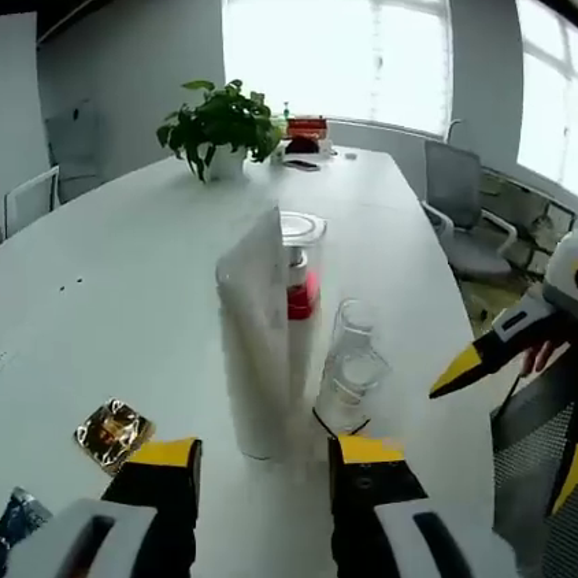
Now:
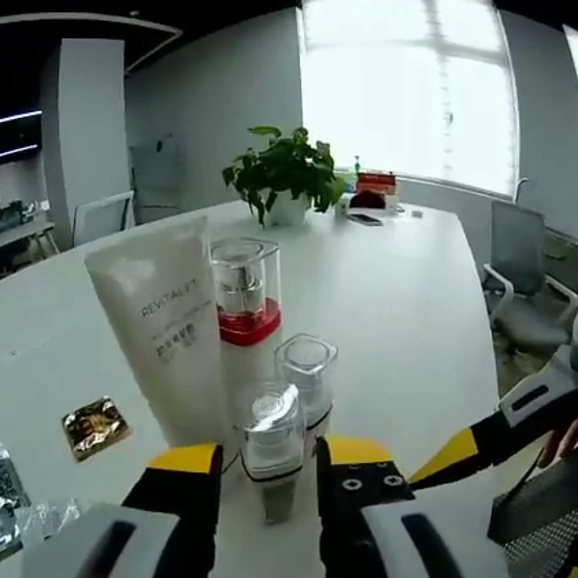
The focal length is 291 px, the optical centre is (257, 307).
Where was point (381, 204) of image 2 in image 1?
[314, 149]
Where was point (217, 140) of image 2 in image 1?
[135, 100]
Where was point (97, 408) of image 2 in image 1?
[107, 412]
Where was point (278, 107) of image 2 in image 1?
[199, 61]
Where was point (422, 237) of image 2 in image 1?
[359, 179]
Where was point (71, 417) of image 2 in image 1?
[83, 429]
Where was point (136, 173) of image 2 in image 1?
[53, 147]
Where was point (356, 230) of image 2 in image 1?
[295, 177]
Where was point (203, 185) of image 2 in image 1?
[125, 149]
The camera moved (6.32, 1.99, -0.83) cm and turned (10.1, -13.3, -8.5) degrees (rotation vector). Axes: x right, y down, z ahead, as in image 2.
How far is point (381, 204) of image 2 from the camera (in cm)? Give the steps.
Same point in image 1: (314, 149)
Lens distortion: too large to triangulate
Estimated depth ~ 123.8 cm
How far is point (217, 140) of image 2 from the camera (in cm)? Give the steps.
Same point in image 1: (135, 100)
Lens distortion: too large to triangulate
Estimated depth ~ 253.0 cm
